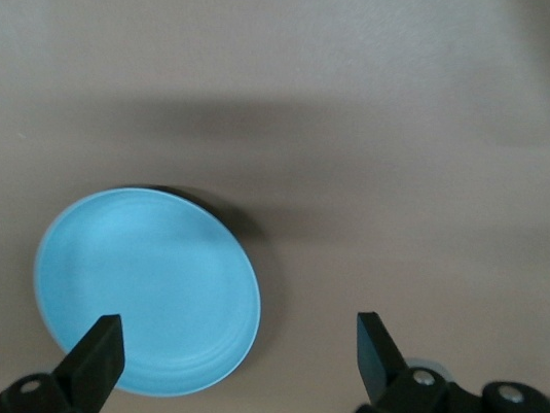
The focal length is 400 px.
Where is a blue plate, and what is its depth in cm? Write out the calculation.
Location: (143, 254)
Edge pixels: (53, 224), (245, 355)
Apparent span = √((245 - 53)² + (355 - 224)²) = 232 px
Actual span ≈ 20.3 cm
Distance = focal length × actual span / apparent span = 400 × 20.3 / 232 = 35.0 cm
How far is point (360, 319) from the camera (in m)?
0.14
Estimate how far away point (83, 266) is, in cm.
36.1
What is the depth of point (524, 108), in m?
0.29
